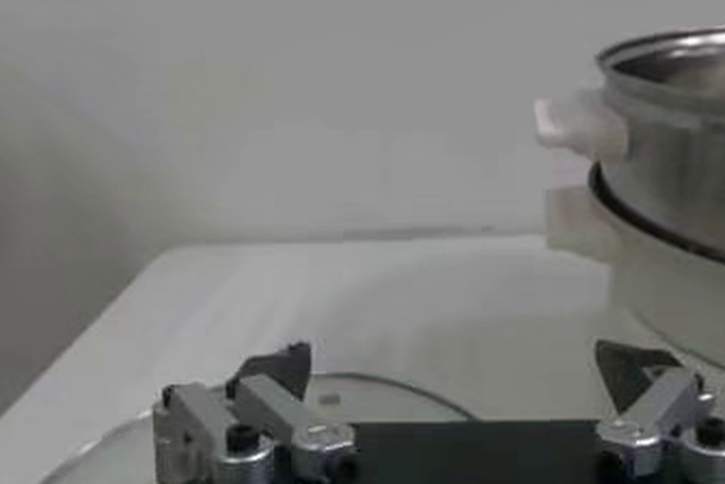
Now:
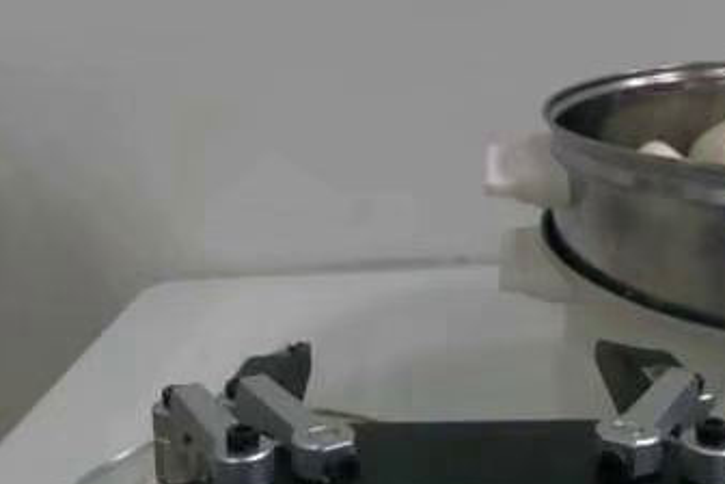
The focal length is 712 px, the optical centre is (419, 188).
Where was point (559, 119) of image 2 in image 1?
[609, 72]
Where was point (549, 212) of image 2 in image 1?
[597, 169]
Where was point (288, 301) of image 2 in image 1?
[308, 267]
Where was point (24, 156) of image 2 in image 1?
[42, 114]
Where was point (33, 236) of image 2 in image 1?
[48, 196]
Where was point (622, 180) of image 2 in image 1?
[686, 124]
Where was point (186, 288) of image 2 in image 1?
[204, 253]
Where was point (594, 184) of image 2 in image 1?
[655, 131]
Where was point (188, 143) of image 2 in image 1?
[210, 104]
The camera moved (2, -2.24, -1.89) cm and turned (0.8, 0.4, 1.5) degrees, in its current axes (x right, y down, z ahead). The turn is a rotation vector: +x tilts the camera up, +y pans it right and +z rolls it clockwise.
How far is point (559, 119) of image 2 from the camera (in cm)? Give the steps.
In image 1: (609, 72)
Lens distortion: small
Corrected for the turn = (609, 72) rotated by (-0.8, -0.4, -1.5) degrees = (600, 78)
Shift in x = 600 - 559 = 41 px
Pixels from centre = 600 - 419 = 181 px
Depth = (focal length * move right - pixels from centre * move ahead) / shift = (712 * 2 - 181 * (-1.89)) / 41 = (1424 - (-342.09)) / 41 = 1766.09 / 41 = 43.1 cm
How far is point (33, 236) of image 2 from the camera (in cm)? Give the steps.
In image 1: (48, 196)
Lens distortion: small
Corrected for the turn = (48, 196) rotated by (-0.8, -0.4, -1.5) degrees = (42, 216)
Shift in y = 216 - 236 = -20 px
Pixels from centre = 216 - 188 = 28 px
Depth = (focal length * move down - pixels from centre * move ahead) / shift = (712 * (-2.24) - 28 * (-1.89)) / (-20) = (-1594.88 - (-52.92)) / (-20) = -1541.96 / (-20) = 77.1 cm
